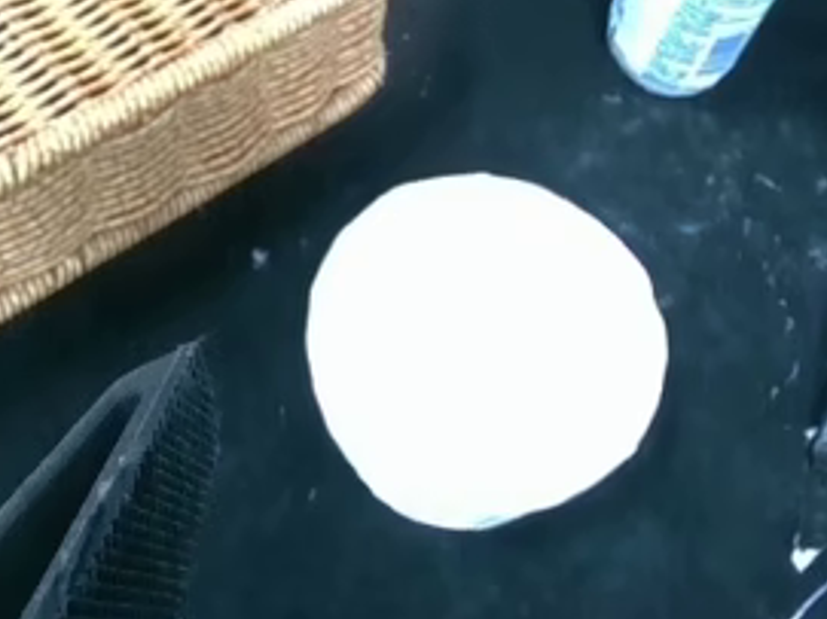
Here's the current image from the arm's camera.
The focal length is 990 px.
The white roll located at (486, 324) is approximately 10 cm in width.
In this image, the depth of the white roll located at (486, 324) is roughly 28 cm.
